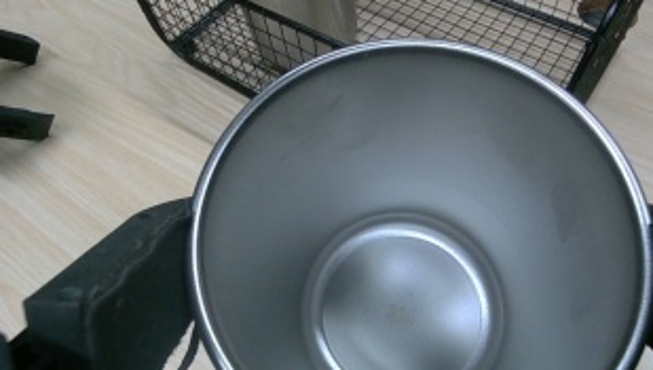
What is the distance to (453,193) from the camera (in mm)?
113

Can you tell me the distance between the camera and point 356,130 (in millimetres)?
106

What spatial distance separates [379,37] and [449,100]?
1.028 ft

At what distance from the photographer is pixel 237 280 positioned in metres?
0.10

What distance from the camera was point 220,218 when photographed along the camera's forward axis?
0.09 m

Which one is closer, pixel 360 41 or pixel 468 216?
pixel 468 216

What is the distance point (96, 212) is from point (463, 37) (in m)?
0.32

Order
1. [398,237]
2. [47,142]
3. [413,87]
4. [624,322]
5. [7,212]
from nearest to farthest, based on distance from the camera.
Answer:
[624,322] → [413,87] → [398,237] → [7,212] → [47,142]

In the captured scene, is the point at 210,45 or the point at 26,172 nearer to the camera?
the point at 26,172

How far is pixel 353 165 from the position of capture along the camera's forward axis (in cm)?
11.2

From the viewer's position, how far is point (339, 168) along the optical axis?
0.11m

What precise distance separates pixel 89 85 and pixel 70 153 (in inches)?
2.82

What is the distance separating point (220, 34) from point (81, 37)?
137mm

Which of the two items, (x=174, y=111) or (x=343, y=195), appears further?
(x=174, y=111)

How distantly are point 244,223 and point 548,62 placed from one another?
34.0cm

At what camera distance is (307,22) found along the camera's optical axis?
325 millimetres

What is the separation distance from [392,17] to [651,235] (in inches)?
14.34

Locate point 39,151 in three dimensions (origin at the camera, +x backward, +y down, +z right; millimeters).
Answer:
(-377, -26, -223)

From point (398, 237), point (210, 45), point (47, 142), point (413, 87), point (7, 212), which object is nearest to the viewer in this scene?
point (413, 87)

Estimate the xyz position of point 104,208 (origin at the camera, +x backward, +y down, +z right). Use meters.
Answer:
(-0.340, 0.017, -0.157)

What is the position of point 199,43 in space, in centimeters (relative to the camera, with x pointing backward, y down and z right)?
(-41.8, -12.6, -11.1)

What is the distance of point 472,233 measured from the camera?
11.4 cm

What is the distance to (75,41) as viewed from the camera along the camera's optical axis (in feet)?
1.46
